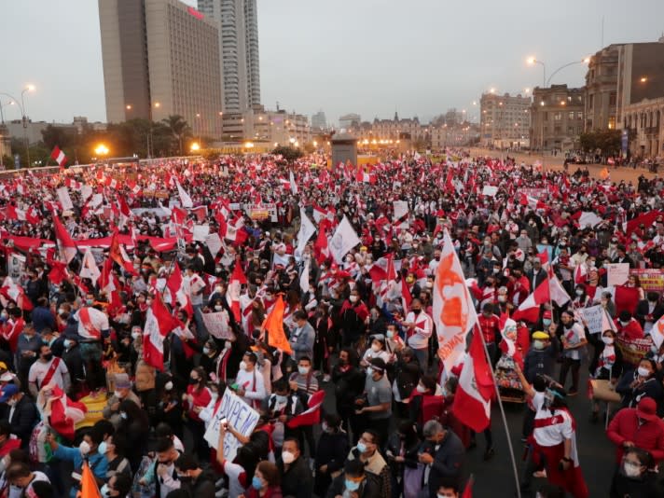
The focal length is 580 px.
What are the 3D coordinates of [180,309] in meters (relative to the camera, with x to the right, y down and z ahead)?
(-2.38, 0.94, 9.06)

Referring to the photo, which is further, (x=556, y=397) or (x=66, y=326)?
(x=66, y=326)

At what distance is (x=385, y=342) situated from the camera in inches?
310

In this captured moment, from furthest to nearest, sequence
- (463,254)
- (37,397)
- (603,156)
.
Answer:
(603,156), (463,254), (37,397)

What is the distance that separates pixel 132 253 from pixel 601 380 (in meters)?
12.6

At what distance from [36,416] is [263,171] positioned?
1770 inches

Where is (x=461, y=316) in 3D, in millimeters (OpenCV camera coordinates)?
(1309, 685, 5878)

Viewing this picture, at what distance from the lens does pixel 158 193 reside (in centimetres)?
3423

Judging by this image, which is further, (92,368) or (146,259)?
(146,259)

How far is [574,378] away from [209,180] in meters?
35.4

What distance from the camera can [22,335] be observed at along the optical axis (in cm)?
799

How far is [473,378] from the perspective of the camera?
5.45 metres

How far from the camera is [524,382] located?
19.8 feet

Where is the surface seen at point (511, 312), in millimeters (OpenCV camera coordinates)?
(2933, 1044, 9485)

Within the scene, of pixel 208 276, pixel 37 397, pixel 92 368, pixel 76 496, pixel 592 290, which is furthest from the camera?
pixel 208 276

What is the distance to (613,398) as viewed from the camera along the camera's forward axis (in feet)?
23.8

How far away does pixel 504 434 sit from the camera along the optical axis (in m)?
7.59

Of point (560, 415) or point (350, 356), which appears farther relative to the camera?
point (350, 356)

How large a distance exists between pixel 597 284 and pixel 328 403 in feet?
18.1

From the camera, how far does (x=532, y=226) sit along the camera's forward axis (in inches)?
719

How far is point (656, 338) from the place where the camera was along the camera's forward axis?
7.51 m

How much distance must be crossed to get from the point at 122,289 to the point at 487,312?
7327 mm

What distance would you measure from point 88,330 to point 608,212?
58.6ft
